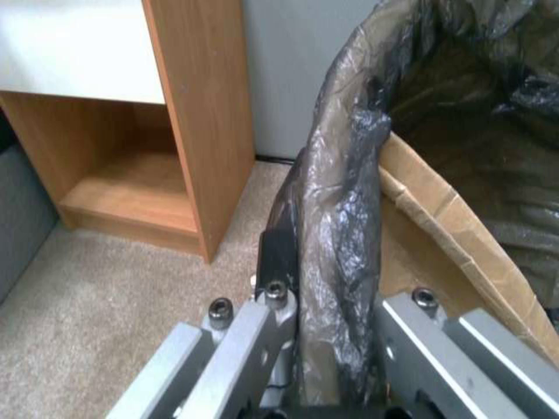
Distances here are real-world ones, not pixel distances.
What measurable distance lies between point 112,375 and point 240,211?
0.359 meters

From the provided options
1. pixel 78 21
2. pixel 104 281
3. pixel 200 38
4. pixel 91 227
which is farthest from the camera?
pixel 91 227

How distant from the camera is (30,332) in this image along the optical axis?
524 mm

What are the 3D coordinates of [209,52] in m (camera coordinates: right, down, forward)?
(-0.121, -0.215, 0.507)

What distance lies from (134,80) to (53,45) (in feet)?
0.397

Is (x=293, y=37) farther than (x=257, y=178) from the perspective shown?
No

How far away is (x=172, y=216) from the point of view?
616 mm

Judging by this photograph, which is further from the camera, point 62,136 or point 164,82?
point 62,136

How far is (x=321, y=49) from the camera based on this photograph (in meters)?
0.630

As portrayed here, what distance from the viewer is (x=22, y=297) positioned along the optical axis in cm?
57.1

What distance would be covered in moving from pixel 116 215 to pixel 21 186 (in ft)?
0.622

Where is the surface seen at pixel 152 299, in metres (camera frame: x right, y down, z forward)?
(-0.246, 0.128, 0.561)

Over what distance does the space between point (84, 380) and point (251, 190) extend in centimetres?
45.6

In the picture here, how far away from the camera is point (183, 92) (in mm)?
447

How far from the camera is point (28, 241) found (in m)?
0.607

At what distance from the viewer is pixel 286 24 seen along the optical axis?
2.042 feet

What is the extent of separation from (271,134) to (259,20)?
225 mm

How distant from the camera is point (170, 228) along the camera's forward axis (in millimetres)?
596

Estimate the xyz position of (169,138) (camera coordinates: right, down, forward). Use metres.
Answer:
(-0.303, -0.156, 0.798)

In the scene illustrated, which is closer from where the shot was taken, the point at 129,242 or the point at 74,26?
the point at 74,26

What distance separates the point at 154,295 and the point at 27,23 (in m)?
0.377

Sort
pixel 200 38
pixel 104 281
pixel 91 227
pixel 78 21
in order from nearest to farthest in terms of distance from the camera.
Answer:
pixel 78 21 → pixel 200 38 → pixel 104 281 → pixel 91 227

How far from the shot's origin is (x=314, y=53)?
2.097ft
